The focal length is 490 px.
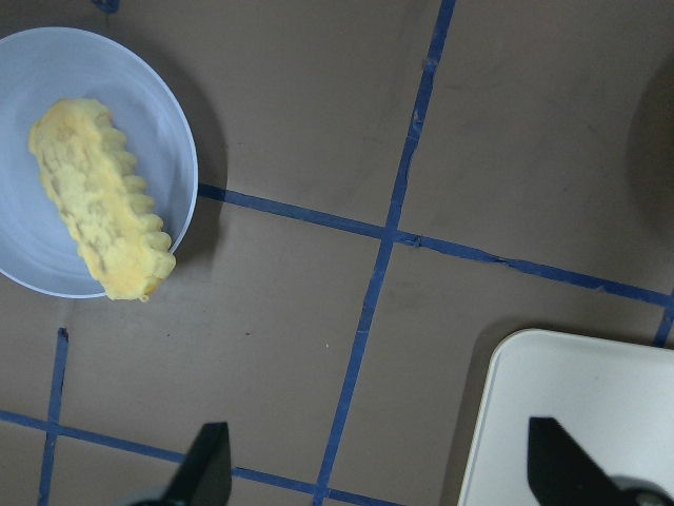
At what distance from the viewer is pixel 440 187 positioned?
381 mm

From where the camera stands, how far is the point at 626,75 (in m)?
0.360

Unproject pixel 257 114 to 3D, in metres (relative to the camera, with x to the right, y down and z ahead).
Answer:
(-0.063, -0.106, 0.376)

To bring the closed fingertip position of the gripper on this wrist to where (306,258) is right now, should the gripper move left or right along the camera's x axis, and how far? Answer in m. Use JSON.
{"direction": "left", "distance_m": 0.038}

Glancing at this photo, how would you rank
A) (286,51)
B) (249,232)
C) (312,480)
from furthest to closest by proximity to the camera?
(312,480), (249,232), (286,51)

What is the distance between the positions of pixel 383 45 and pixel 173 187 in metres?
0.193

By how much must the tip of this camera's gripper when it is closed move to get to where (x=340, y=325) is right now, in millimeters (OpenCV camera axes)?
(-11, 2, 244)

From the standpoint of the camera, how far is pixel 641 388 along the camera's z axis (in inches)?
15.77

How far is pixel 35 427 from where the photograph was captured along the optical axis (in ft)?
1.421

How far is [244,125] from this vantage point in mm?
378

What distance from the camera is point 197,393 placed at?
42.1 cm

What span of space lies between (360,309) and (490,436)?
0.157m

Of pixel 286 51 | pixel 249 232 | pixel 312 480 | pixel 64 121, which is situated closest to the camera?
pixel 64 121

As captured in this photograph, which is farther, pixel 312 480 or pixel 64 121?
pixel 312 480

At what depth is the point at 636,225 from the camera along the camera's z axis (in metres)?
0.380

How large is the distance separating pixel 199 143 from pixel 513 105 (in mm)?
242

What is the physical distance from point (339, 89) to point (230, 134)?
91mm

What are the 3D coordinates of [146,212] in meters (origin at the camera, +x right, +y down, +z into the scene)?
(-0.137, -0.029, 0.348)

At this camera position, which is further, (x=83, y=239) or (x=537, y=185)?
(x=537, y=185)

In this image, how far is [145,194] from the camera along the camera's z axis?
38.6 cm

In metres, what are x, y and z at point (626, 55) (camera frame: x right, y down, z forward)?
(0.211, -0.145, 0.358)

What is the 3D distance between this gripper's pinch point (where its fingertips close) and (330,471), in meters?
0.302

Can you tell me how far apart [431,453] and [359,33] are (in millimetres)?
347

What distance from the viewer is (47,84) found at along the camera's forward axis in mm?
374

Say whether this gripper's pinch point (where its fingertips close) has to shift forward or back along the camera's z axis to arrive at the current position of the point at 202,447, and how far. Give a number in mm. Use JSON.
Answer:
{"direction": "back", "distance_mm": 32}

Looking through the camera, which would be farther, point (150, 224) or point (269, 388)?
point (269, 388)

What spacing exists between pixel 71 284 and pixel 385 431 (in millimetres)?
286
